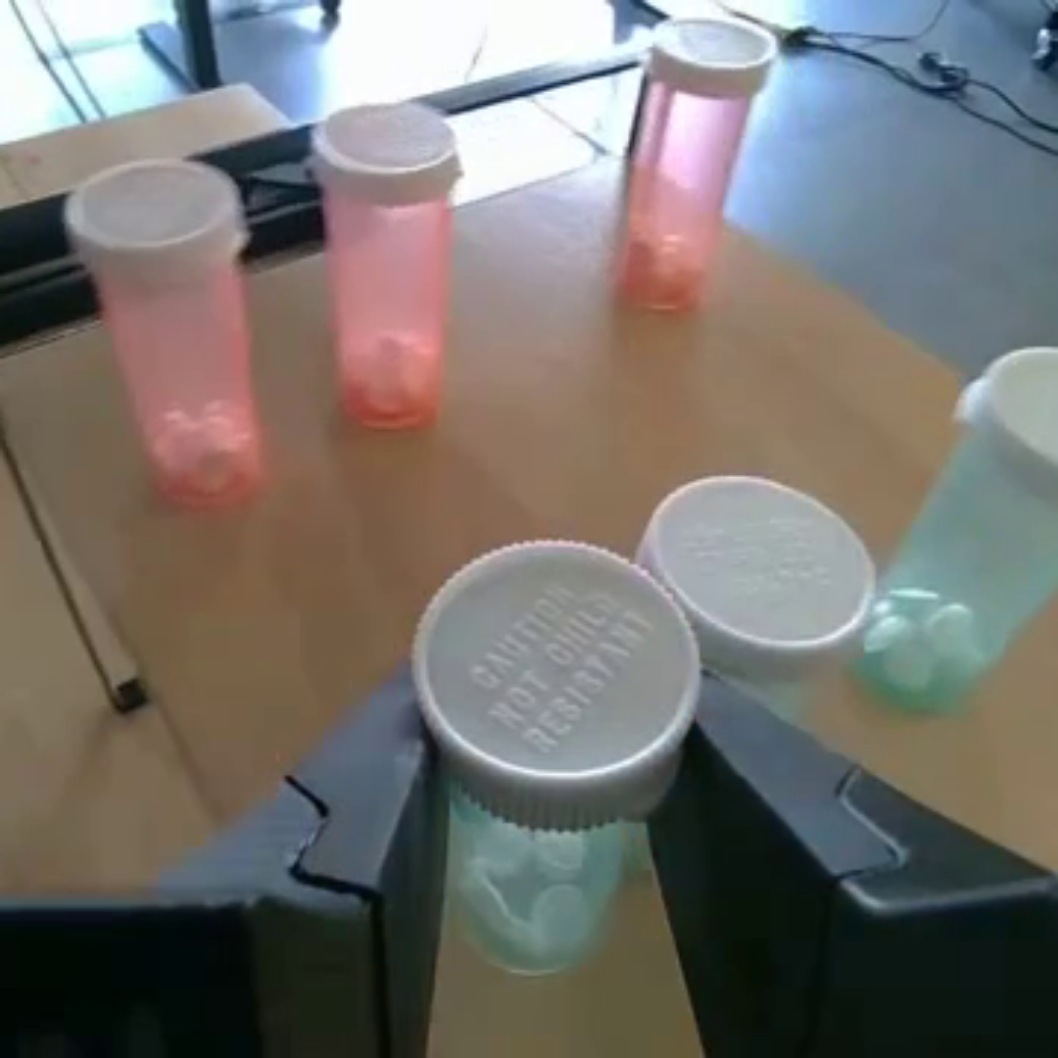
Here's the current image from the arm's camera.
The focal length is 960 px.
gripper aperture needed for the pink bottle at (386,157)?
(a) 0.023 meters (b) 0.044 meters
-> a
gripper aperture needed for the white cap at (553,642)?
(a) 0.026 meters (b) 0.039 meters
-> a
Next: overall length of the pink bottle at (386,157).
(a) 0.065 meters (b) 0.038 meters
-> a
